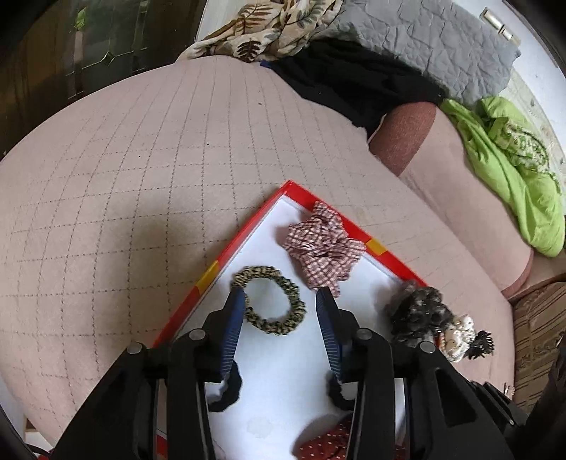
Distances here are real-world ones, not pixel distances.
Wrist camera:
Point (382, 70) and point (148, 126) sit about 21.0 inches from each other.
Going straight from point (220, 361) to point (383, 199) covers 14.4 inches.
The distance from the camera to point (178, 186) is 8.1 inches.
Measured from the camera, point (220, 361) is 2.6 inches away.
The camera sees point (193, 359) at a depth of 2.4 inches.
